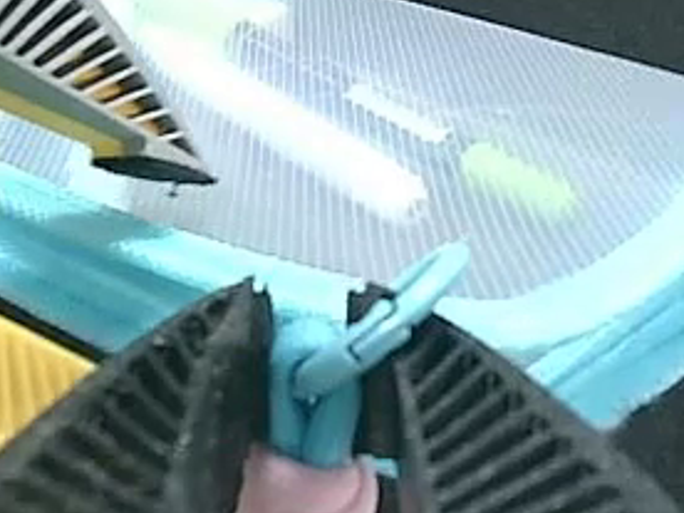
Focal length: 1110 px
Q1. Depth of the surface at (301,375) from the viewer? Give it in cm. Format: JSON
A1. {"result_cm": 12.8}

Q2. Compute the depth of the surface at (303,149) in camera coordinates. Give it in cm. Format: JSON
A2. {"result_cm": 26.4}

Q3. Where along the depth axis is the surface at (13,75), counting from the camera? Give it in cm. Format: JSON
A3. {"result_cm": 18.6}

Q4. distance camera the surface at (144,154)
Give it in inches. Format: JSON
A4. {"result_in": 8.6}

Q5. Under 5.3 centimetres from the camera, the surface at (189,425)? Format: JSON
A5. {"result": false}

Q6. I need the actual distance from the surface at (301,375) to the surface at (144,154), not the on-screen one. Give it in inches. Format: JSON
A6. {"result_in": 4.0}

